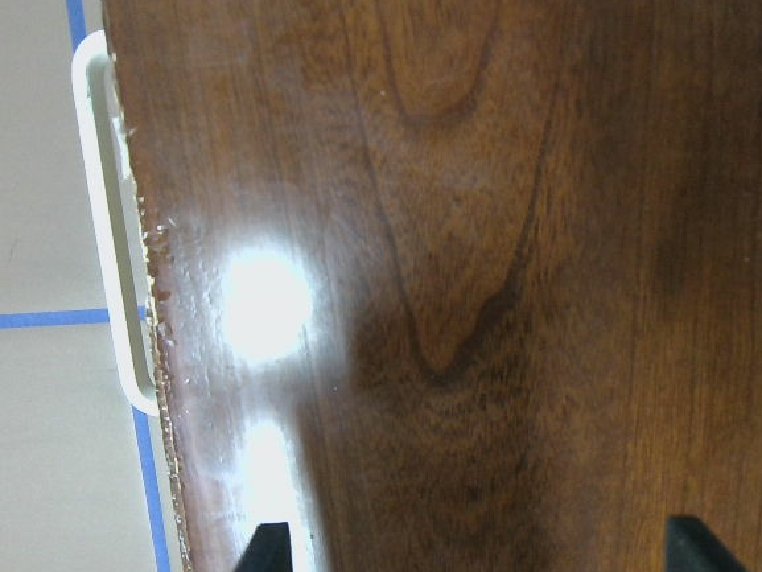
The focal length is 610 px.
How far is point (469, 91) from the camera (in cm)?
20.4
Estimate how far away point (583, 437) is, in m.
0.227
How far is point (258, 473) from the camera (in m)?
0.227
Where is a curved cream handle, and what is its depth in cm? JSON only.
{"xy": [93, 62], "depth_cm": 25.3}
